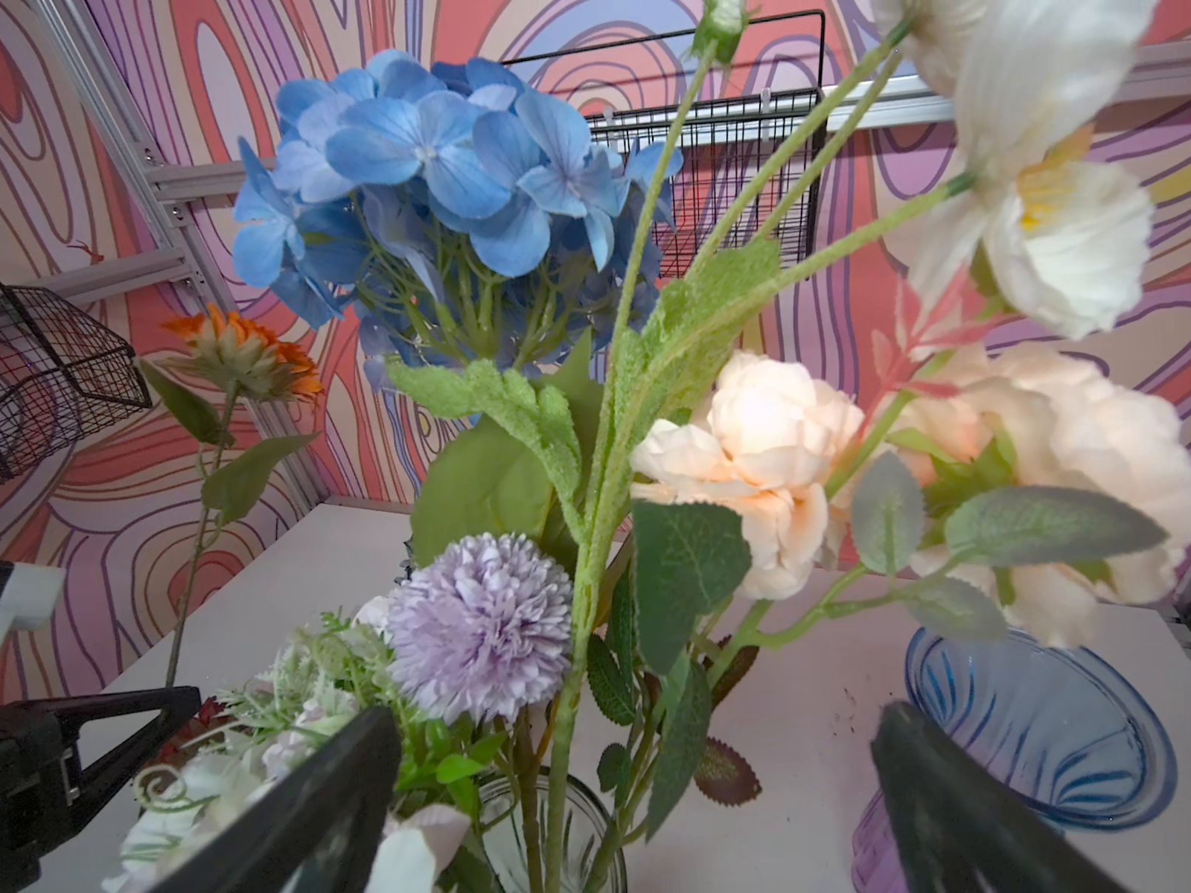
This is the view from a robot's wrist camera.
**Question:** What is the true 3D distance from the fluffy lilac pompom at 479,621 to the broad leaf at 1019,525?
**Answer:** approximately 14.9 cm

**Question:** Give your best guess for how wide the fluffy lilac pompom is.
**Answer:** approximately 5.6 cm

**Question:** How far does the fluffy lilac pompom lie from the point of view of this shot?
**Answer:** approximately 15.4 cm

